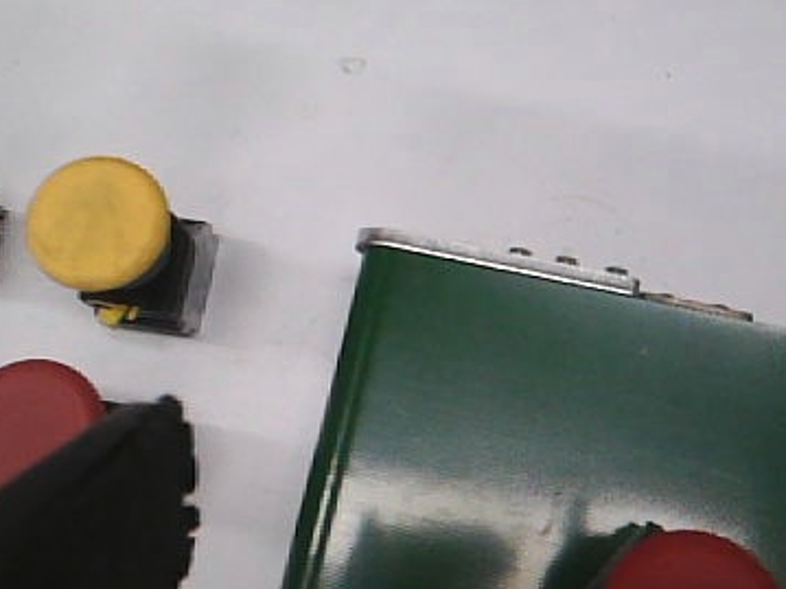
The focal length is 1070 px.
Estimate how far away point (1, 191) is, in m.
0.368
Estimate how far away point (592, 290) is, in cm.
29.9
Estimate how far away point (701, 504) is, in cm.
28.6
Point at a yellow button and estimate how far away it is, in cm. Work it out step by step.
Pixel: (97, 220)
Endpoints: (27, 223), (169, 223)
Span in the image = 169 - 27 = 142 px
True span ≈ 3.7 cm
Depth = focal length · true span / span in the image = 1070 · 3.7 / 142 = 27.9 cm
